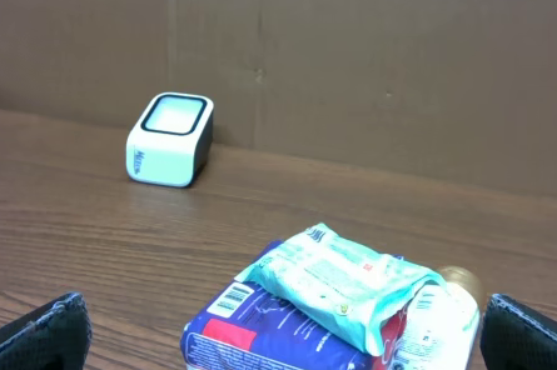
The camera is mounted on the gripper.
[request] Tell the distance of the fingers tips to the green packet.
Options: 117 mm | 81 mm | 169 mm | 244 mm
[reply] 169 mm
